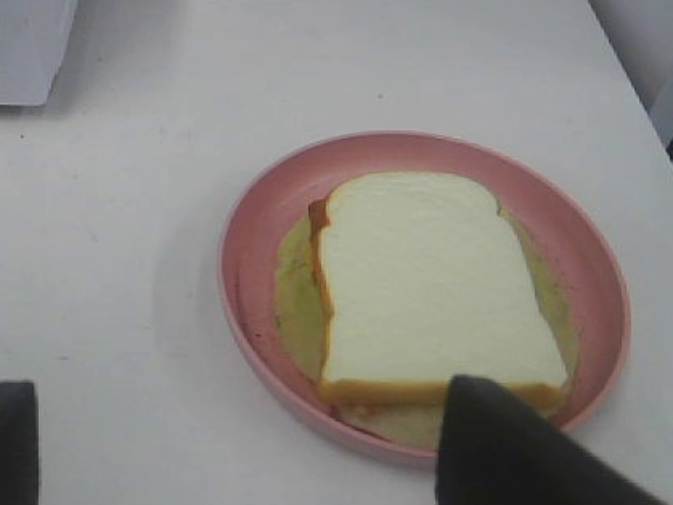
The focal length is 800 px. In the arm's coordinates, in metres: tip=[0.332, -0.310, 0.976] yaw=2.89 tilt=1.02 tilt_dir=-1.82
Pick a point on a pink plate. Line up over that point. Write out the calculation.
Pink plate: at (256, 283)
Spot straight below the gripper: below the image
Offset right in the image ≈ 0.018 m
Offset up in the image ≈ 0.192 m
Image right, in the arm's axes = (cos(yaw), sin(yaw)) = (cos(2.89), sin(2.89)) = (-0.969, 0.249)
Image up, in the arm's axes = (-sin(yaw), cos(yaw)) = (-0.249, -0.969)
Move = offset right × image right + offset up × image up = 0.018 × (-0.969, 0.249) + 0.192 × (-0.249, -0.969) = (-0.065, -0.182) m
Target = tip + move = (0.332, -0.310) + (-0.065, -0.182) = (0.267, -0.492) m
Length of the move = √((-0.065)² + (-0.182)²) = 0.193 m
Lined up already (within 0.02 m)? 0.193 ≥ 0.02, so no
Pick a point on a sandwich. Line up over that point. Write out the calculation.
Sandwich: at (432, 288)
Spot straight below the gripper: below the image
Offset right in the image ≈ 0.099 m
Offset up in the image ≈ 0.160 m
Image right, in the arm's axes = (cos(yaw), sin(yaw)) = (cos(2.89), sin(2.89)) = (-0.969, 0.249)
Image up, in the arm's axes = (-sin(yaw), cos(yaw)) = (-0.249, -0.969)
Move = offset right × image right + offset up × image up = 0.099 × (-0.969, 0.249) + 0.160 × (-0.249, -0.969) = (-0.136, -0.130) m
Target = tip + move = (0.332, -0.310) + (-0.136, -0.130) = (0.196, -0.440) m
Length of the move = √((-0.136)² + (-0.130)²) = 0.188 m
Lined up already (within 0.02 m)? 0.188 ≥ 0.02, so no
